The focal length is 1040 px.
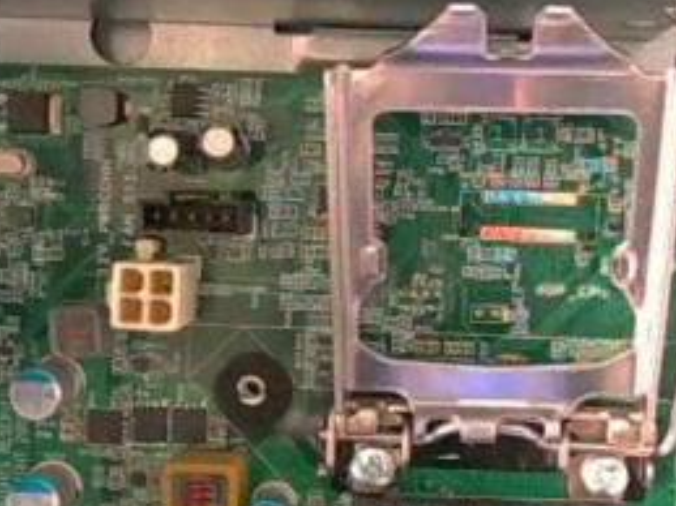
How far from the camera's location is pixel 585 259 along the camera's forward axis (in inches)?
6.26

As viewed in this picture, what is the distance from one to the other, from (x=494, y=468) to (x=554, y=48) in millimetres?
66

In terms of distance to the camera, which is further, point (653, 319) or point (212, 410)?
point (212, 410)

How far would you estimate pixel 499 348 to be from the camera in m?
0.16

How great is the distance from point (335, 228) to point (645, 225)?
4.2 cm

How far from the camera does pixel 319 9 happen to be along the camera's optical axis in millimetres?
155

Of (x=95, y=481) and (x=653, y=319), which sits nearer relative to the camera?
(x=653, y=319)

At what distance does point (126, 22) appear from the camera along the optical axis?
0.17 m

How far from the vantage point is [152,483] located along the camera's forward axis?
0.543 feet

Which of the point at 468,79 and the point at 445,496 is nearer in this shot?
the point at 468,79

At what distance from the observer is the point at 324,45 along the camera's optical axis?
16.7 centimetres

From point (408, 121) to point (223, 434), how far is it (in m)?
0.06

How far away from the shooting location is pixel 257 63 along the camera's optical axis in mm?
169

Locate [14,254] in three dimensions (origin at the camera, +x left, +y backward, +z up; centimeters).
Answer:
(5.0, -16.6, 0.0)

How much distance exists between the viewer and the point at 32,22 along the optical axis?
0.17m

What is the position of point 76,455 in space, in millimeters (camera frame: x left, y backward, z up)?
(41, -166, -32)

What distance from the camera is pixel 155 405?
0.17 meters

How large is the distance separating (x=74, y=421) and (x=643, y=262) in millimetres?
91

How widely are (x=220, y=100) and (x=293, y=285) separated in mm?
31

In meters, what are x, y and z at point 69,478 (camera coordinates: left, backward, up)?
(0.042, -0.166, -0.035)
